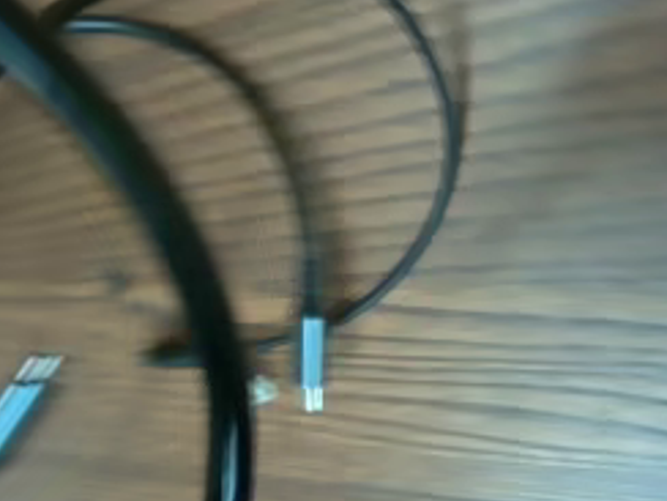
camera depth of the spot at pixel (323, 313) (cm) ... 28
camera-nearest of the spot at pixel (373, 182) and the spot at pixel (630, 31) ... spot at pixel (630, 31)
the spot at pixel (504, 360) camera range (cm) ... 26
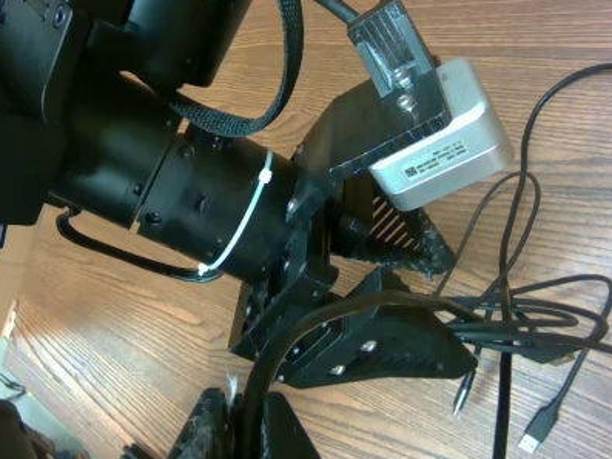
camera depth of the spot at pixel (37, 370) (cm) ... 83
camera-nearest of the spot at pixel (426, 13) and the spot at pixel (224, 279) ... spot at pixel (426, 13)
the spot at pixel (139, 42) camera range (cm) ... 16
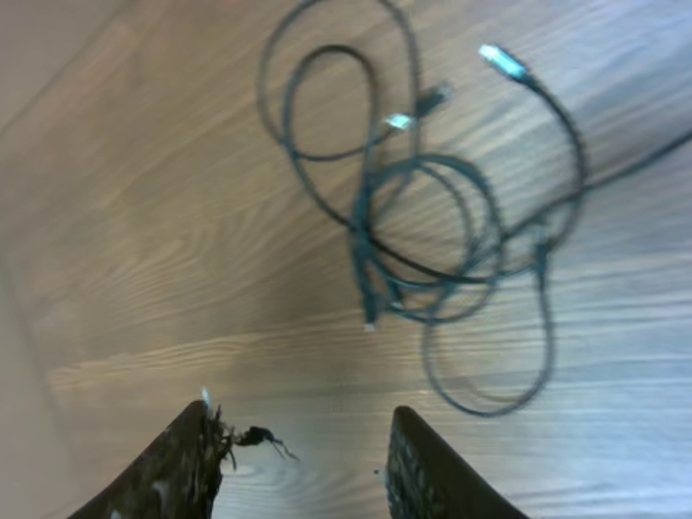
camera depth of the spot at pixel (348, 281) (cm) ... 42
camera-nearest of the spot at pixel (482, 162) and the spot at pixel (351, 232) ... spot at pixel (482, 162)
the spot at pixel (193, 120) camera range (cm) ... 47
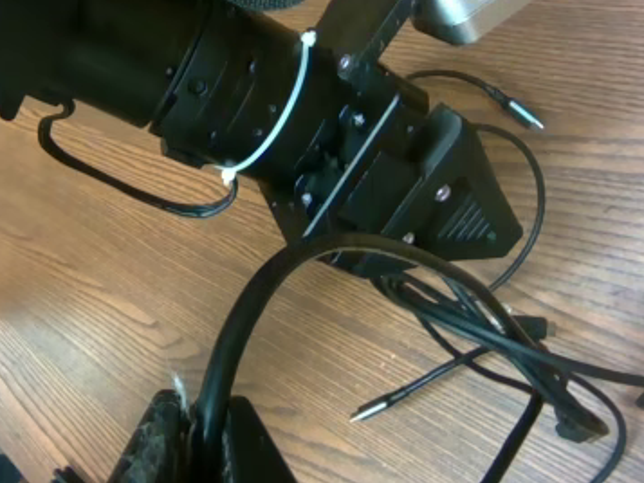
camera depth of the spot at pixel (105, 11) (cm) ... 16
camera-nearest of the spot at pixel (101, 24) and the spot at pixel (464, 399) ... spot at pixel (101, 24)
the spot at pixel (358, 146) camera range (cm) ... 20
